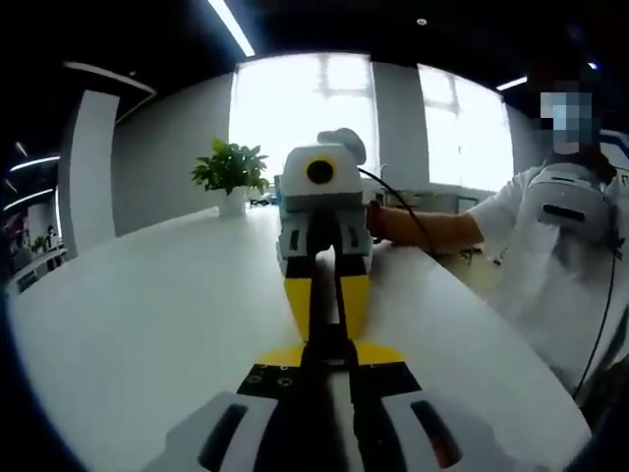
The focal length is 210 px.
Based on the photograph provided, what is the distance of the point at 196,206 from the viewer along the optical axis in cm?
218.1

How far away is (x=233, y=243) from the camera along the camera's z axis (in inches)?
16.21

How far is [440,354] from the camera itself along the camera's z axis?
4.47 inches

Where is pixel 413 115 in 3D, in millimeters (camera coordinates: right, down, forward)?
(1084, -1606, 1994)

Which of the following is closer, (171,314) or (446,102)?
(171,314)

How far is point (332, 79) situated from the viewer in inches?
74.98

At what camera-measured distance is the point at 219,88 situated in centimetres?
176.0

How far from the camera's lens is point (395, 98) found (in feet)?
6.341

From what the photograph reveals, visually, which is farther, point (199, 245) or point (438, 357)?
point (199, 245)

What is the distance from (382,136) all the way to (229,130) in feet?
5.815

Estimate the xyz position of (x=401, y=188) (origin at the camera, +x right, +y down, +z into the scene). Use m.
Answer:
(0.908, -0.696, 2.265)

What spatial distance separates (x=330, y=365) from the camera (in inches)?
4.61

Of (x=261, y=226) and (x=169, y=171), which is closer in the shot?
(x=261, y=226)

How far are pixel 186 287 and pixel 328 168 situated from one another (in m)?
0.220

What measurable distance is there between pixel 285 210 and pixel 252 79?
2756 millimetres

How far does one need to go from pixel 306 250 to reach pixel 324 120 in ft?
7.851

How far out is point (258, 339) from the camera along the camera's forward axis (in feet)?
0.466

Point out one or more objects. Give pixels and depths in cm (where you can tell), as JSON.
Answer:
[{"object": "potted plant", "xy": [229, 169], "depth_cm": 77.8}, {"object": "white table", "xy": [137, 324]}, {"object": "small black buckle", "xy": [329, 344], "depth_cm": 12.7}]
